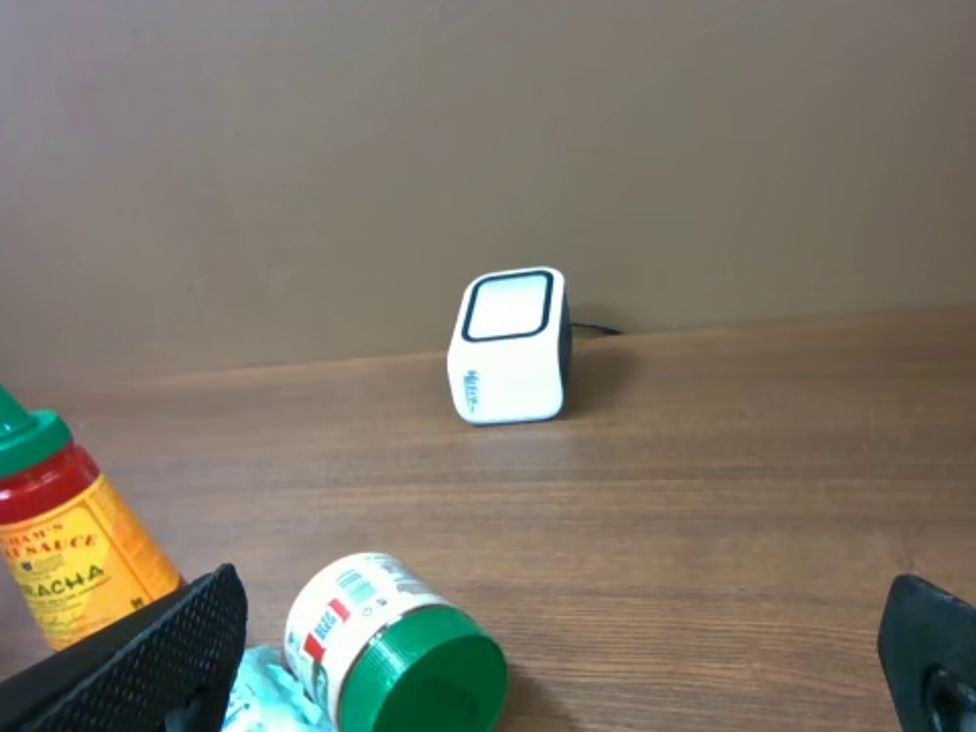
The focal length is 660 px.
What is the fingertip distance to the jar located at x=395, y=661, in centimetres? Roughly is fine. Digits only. 17
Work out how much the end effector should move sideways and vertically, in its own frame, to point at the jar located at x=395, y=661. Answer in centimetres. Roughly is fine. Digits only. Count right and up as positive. (-6, -13)
